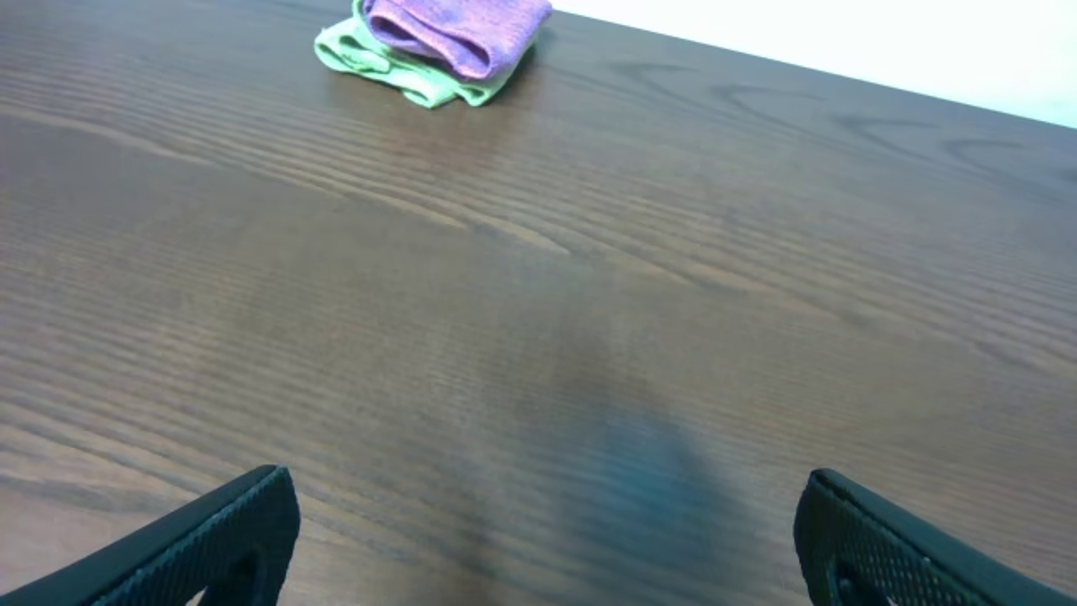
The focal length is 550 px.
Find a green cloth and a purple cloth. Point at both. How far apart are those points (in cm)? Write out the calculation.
Green cloth: at (354, 53), depth: about 39.3 cm
Purple cloth: at (468, 32), depth: about 37.0 cm
Offset across the image: about 8.6 cm
Depth offset = 39.3 - 37.0 = 2.3 cm
Total distance = sqrt(offset across the image^2 + depth offset^2) = sqrt(8.6^2 + 2.3^2) = 8.9 cm
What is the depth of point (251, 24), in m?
0.445
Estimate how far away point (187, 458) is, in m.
0.211
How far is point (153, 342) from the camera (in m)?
0.243
